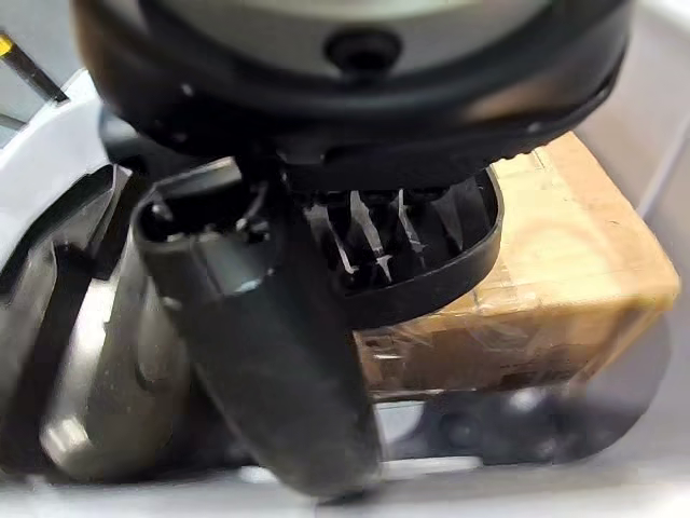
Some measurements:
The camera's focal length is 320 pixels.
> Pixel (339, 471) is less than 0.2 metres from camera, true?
yes
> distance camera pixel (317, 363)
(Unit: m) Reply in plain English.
Pixel (317, 363) has a depth from the camera of 0.073 metres.
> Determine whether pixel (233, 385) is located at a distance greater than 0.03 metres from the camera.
yes
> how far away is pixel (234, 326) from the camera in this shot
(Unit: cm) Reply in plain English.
The camera is separated from pixel (234, 326) by 6.4 centimetres.
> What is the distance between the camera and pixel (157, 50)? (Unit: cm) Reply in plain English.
The depth of pixel (157, 50) is 4.6 centimetres.
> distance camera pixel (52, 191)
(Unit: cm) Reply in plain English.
Seen from the camera, pixel (52, 191) lies at a depth of 39.2 centimetres.
